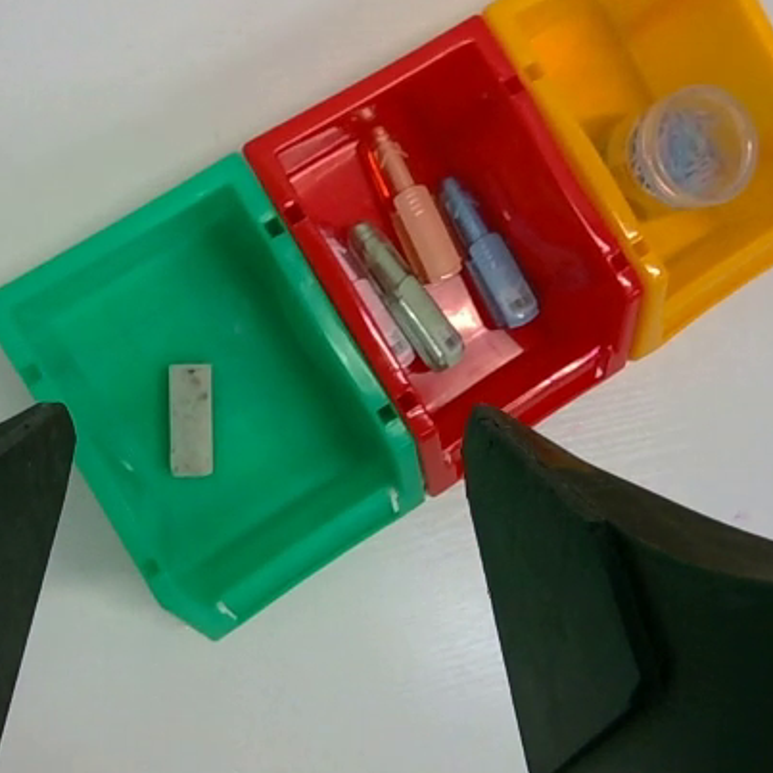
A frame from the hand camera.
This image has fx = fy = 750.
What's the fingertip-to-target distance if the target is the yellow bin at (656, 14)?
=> Looks like 342 mm.
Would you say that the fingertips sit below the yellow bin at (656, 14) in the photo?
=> Yes.
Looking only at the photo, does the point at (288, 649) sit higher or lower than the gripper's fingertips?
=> The point at (288, 649) is lower in the photo.
